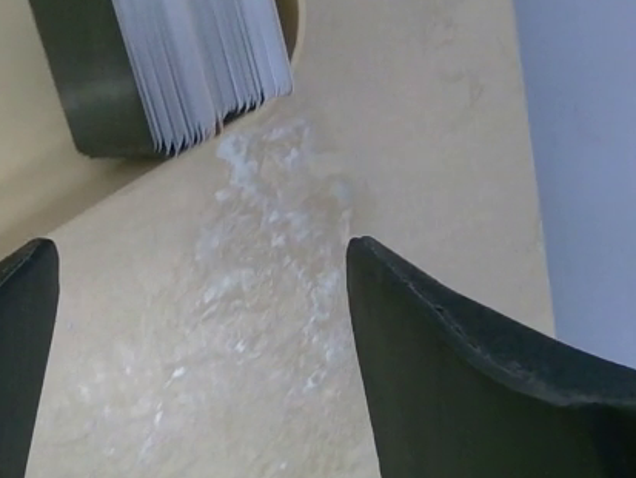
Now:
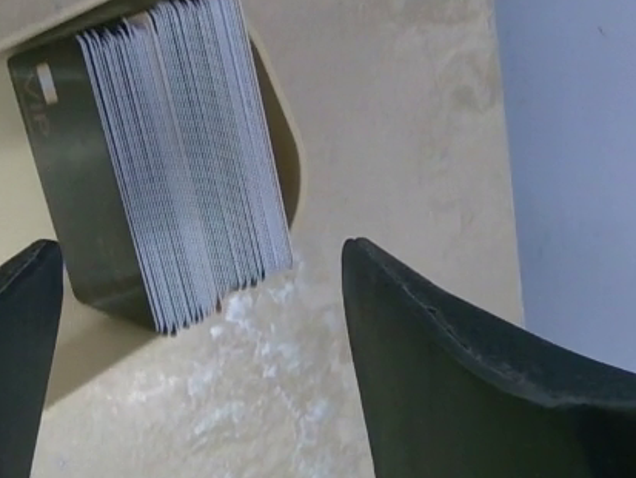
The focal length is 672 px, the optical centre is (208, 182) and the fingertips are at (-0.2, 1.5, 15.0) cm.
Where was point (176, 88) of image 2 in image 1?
out of view
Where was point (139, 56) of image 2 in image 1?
out of view
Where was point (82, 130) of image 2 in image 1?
out of view
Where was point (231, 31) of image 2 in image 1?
out of view
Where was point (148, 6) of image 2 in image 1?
out of view
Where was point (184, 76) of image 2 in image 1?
out of view
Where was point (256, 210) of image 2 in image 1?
[254, 36]
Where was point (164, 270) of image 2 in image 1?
[163, 95]
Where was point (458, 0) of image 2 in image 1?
out of view
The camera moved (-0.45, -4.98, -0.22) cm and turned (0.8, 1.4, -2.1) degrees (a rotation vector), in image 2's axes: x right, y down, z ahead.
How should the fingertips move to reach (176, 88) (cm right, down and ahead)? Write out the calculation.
Match in image 1: out of view, so can't triangulate
Depth by eye ≈ 18.6 cm
Right of the camera = (x − centre x) × depth / focal length = (176 − 208) × 18.6 / 672 = -0.9 cm
Down from the camera = (y − centre y) × depth / focal length = (88 − 182) × 18.6 / 672 = -2.6 cm
Offset = (right, down, depth) − fingertips = (-0.9, -2.6, 18.6) − (-0.2, 1.5, 15.0) = (-0.7, -4.1, 3.6) cm
Between the fingers? no
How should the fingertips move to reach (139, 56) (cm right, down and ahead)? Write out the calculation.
Match in image 1: out of view, so can't triangulate
Depth by eye ≈ 18.2 cm
Right of the camera = (x − centre x) × depth / focal length = (139 − 208) × 18.2 / 672 = -1.9 cm
Down from the camera = (y − centre y) × depth / focal length = (56 − 182) × 18.2 / 672 = -3.4 cm
Offset = (right, down, depth) − fingertips = (-1.9, -3.4, 18.2) − (-0.2, 1.5, 15.0) = (-1.7, -4.9, 3.2) cm
Between the fingers? no
